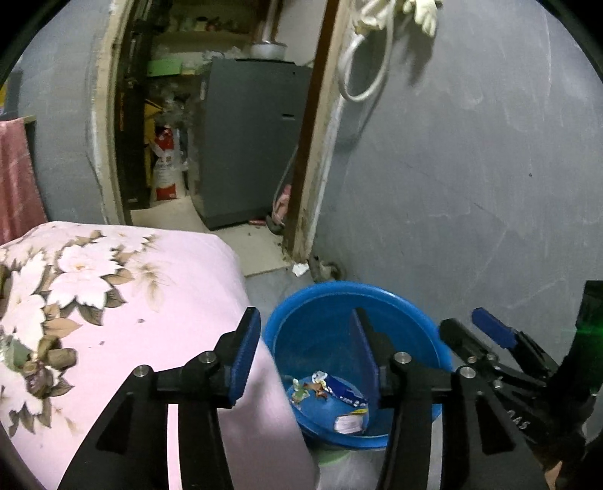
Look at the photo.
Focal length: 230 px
Identify whichever of pixel (170, 98) and pixel (356, 223) lies farther from the camera.
Answer: pixel (170, 98)
Less than 2 metres from the camera: is that where pixel (239, 119) is?
Answer: yes
how far pixel (259, 253) from pixel (239, 119)
Measure in meters.
Answer: around 0.624 metres
